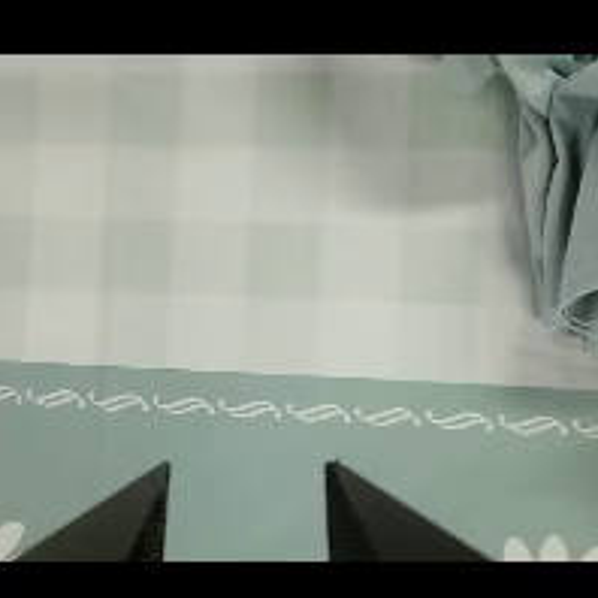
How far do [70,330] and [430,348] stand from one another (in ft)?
0.629

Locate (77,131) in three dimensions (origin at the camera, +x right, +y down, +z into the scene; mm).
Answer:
(-122, -92, 378)

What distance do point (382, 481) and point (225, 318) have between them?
0.118 meters

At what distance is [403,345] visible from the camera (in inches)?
14.24

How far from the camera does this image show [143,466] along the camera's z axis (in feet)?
1.184

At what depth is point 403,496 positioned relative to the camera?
0.355 m

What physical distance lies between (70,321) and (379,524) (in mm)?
264

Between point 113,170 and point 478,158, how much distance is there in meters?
0.192

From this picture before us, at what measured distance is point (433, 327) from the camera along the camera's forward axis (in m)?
0.362

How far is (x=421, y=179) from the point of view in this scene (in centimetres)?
36.9

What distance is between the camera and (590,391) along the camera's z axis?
357 millimetres

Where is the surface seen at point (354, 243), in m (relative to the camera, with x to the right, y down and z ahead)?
(0.029, -0.029, 0.367)

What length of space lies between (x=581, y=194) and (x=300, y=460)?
0.190 m

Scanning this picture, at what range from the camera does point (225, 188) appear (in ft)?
1.221

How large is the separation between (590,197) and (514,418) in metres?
0.113

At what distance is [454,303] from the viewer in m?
0.363

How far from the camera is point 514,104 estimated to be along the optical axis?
0.371 m

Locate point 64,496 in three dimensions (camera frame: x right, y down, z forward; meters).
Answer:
(-0.127, 0.107, 0.361)
